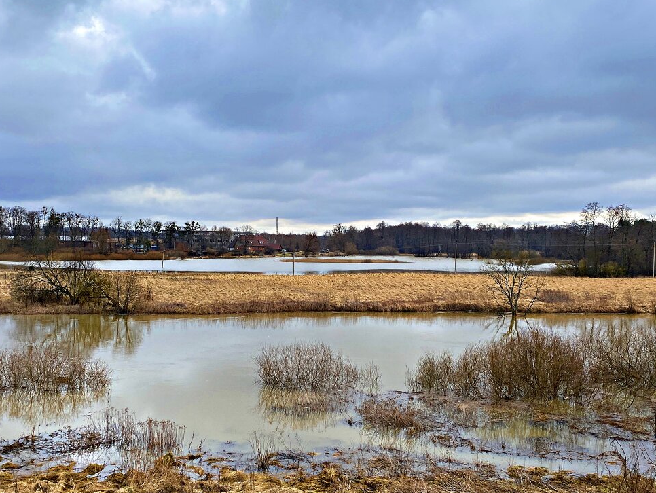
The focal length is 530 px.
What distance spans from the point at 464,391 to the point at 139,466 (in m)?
7.51

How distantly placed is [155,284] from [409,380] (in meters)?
27.5

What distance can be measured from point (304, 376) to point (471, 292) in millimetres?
24264

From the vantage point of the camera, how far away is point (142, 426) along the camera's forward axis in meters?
9.53

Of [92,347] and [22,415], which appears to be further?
[92,347]

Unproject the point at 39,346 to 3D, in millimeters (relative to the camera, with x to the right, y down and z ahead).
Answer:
(-9598, 3337, 17710)

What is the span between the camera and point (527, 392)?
11.9 metres

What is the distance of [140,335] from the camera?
2149cm

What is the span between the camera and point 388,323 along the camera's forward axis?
83.4ft

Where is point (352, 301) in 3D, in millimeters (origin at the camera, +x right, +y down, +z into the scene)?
(1396, 3210, 30705)

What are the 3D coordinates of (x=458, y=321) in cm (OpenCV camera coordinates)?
(647, 374, 2638)

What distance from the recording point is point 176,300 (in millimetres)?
30460

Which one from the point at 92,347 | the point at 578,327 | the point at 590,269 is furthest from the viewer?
the point at 590,269

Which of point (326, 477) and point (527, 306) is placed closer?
point (326, 477)

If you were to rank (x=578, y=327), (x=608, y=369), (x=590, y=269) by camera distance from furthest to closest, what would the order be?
(x=590, y=269) → (x=578, y=327) → (x=608, y=369)

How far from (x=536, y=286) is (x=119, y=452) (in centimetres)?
3261

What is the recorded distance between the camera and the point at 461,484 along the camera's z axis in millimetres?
7136

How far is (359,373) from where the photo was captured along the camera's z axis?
14.2m

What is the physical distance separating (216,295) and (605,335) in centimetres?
2245

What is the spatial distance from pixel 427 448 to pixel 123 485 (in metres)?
4.85

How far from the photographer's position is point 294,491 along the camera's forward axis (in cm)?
690

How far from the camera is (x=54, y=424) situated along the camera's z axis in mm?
10459

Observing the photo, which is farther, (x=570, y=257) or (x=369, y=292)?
(x=570, y=257)
